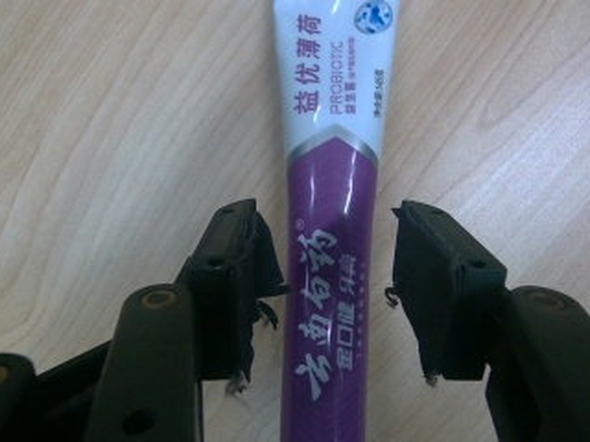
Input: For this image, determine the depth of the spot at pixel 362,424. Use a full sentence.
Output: The distance from the camera to the spot at pixel 362,424 comes out to 132 mm.
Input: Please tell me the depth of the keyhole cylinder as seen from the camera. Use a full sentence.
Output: I can't find the keyhole cylinder in this picture.
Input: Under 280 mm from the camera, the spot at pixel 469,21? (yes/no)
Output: Yes
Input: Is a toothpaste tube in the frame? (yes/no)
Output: Yes
